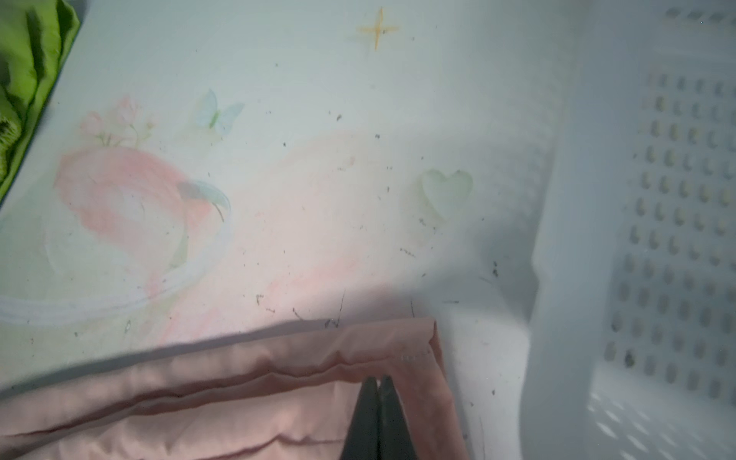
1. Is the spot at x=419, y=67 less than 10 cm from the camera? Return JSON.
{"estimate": false}
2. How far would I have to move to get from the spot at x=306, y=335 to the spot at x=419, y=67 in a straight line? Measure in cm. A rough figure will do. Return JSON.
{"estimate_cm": 20}
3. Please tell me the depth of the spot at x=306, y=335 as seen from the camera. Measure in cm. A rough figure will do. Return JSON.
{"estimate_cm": 17}
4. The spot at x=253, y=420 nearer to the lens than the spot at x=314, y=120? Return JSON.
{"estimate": true}
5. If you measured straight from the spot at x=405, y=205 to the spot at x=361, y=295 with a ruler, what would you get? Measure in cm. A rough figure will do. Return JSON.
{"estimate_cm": 6}
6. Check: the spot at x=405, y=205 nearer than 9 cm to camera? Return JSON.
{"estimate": false}
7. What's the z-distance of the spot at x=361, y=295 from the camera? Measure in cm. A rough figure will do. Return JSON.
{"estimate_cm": 17}
